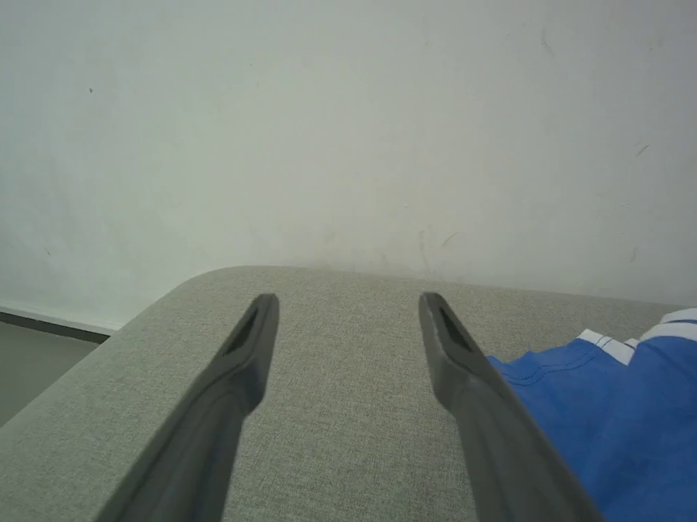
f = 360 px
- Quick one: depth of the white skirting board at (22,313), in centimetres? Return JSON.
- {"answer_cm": 96.6}
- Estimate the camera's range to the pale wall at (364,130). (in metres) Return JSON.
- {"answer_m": 0.442}
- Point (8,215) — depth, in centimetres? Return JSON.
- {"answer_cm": 74.1}
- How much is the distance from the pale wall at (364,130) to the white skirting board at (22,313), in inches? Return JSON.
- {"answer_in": 42.7}
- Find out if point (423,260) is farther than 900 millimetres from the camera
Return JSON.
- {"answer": false}
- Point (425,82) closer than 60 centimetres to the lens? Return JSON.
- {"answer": true}
